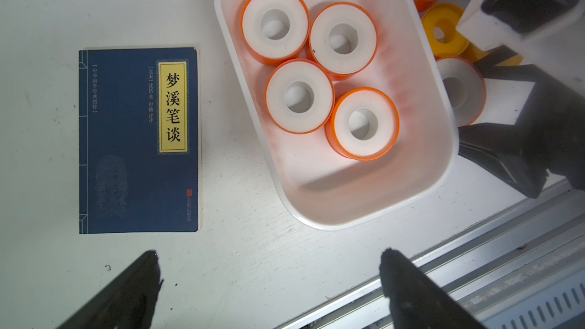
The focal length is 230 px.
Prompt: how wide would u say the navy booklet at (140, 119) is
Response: roughly 12.9cm

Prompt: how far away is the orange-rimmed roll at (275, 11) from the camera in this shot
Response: roughly 23.8cm

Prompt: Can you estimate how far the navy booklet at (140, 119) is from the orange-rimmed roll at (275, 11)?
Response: roughly 17.8cm

